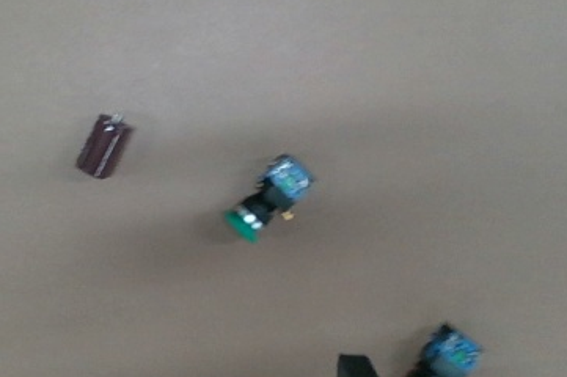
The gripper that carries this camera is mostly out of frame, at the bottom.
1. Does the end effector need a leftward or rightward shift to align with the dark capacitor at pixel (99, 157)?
left
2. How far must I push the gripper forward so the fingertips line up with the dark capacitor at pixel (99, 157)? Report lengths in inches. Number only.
14.4
